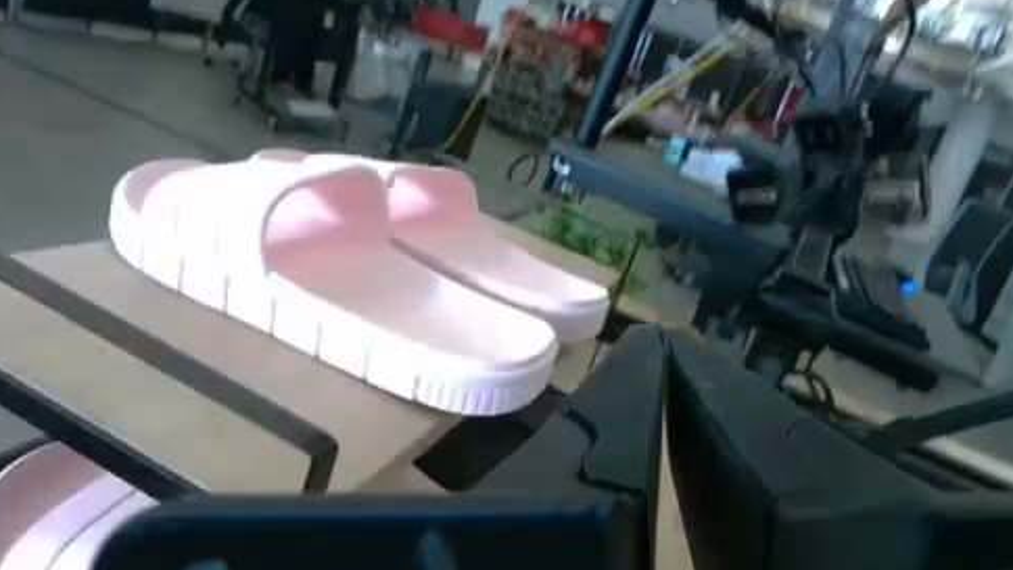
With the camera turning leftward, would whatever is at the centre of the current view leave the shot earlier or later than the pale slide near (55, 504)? Earlier.
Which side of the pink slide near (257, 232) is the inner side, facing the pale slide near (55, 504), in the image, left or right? Left.
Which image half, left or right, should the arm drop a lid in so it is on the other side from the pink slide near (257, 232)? Right.
